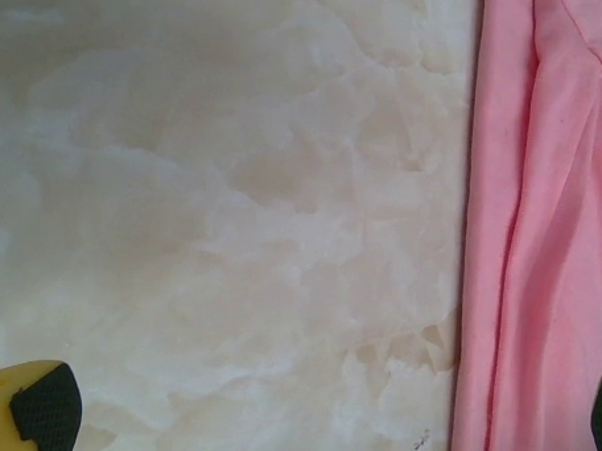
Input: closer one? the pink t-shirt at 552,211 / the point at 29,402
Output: the point at 29,402
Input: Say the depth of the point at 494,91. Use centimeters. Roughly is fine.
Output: approximately 24 centimeters
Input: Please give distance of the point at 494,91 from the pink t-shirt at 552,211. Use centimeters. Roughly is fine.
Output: approximately 6 centimeters
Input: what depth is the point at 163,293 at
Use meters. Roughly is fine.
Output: approximately 0.15 meters
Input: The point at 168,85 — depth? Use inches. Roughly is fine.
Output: approximately 6 inches
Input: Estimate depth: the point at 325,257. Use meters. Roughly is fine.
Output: approximately 0.18 meters
